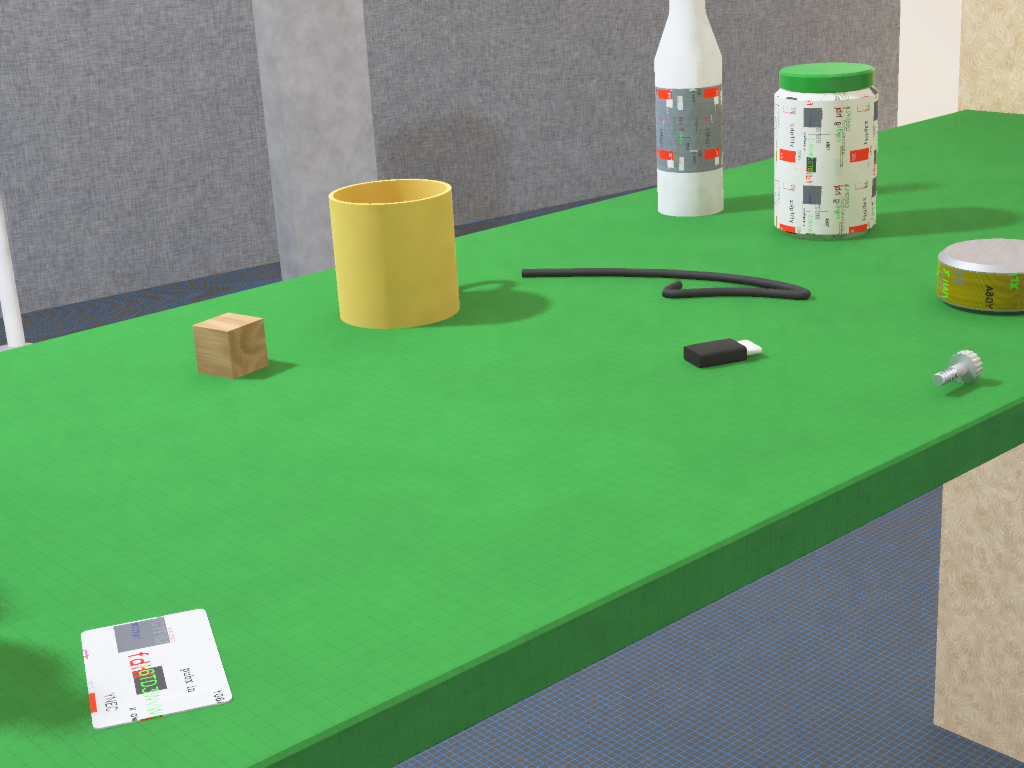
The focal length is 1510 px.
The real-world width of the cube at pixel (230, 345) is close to 4.6 cm.
